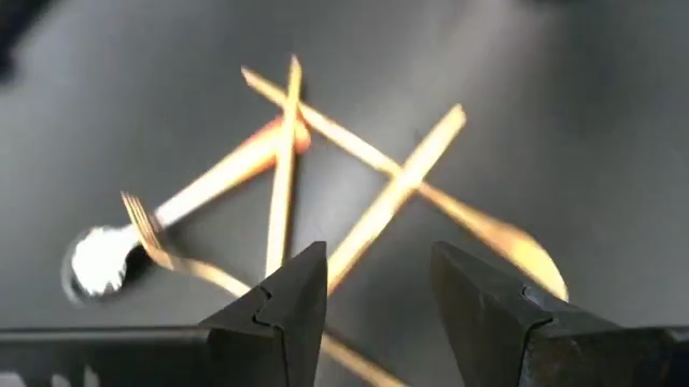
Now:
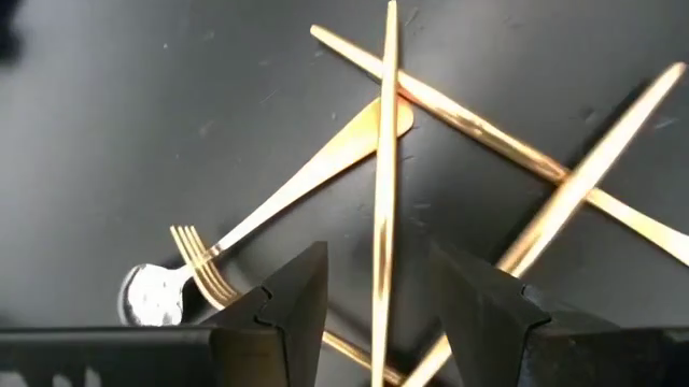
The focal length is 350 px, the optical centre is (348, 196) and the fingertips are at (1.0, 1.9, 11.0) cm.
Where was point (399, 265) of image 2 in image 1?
[291, 239]
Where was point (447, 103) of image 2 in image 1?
[328, 124]
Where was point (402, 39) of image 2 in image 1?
[303, 84]
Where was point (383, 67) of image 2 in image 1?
[287, 100]
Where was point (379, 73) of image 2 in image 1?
[283, 105]
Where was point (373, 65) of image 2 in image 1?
[280, 98]
